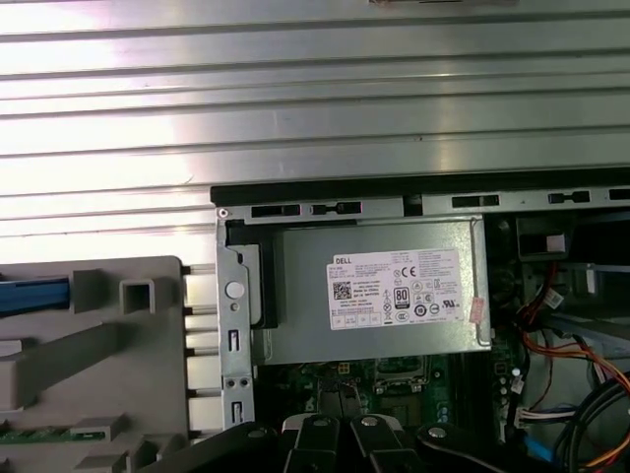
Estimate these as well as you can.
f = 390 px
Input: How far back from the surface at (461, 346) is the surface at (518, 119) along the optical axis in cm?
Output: 16.7cm
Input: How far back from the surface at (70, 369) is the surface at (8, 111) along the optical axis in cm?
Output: 8.6cm
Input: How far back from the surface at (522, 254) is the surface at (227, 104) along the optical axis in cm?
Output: 15.7cm
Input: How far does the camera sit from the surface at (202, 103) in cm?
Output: 38.4cm
